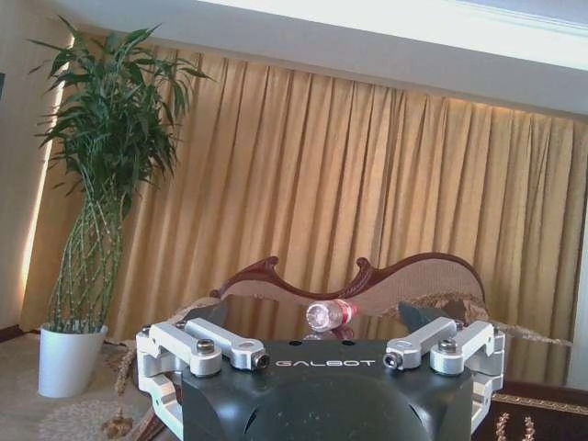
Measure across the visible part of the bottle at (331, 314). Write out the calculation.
Actual size ≈ 5.7 cm
Opposite edges: (330, 301), (333, 328)
Apparent size = √((333 − 330)² + (328 − 301)²) = 27 px
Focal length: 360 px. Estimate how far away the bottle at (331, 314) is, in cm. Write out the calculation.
Depth = focal length × actual size ÷ apparent size = 360 × 5.7 ÷ 27 = 76.0 cm
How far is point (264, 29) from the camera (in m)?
2.233
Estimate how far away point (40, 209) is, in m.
2.665
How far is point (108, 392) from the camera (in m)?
1.998
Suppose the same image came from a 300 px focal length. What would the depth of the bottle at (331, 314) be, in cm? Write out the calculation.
Depth = focal length × actual size ÷ apparent size = 300 × 5.7 ÷ 27 = 63.3 cm
